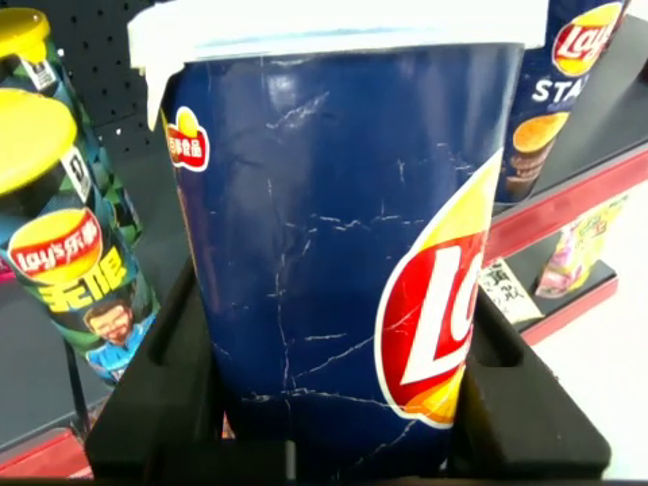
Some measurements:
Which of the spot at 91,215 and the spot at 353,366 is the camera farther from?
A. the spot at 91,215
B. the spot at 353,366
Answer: A.
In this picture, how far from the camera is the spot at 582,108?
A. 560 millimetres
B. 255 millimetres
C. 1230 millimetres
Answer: A.
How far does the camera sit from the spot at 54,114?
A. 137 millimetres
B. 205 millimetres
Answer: B.
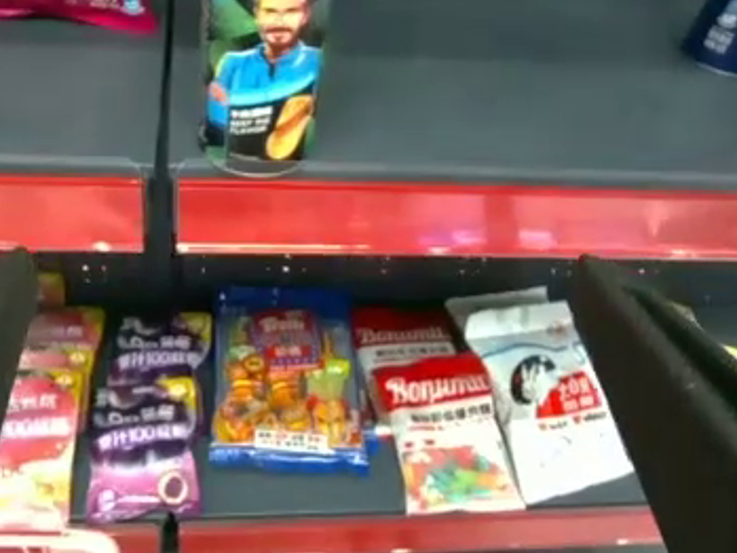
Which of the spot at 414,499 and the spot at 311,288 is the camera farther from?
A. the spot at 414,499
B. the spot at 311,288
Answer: B.
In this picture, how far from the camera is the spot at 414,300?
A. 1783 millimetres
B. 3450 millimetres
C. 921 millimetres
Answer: C.
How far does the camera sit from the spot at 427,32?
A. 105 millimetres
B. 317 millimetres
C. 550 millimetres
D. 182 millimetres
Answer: C.
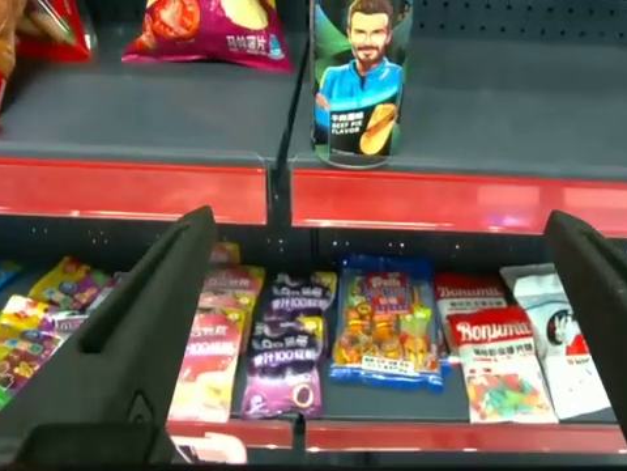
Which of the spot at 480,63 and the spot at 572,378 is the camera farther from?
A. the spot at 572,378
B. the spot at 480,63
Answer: A.
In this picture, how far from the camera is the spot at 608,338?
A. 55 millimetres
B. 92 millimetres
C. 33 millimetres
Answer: B.
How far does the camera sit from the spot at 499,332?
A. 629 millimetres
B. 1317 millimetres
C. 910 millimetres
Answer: A.
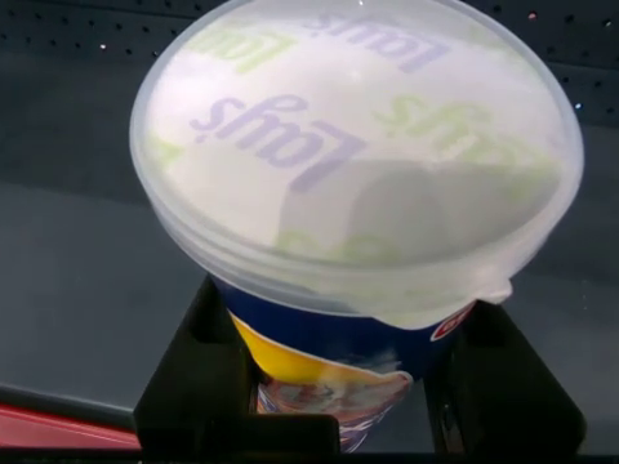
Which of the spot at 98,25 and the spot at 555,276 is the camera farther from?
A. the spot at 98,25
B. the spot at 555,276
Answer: A.
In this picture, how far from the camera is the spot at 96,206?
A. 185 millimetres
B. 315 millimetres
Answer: B.
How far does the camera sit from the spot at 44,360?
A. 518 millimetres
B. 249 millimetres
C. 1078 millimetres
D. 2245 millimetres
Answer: B.
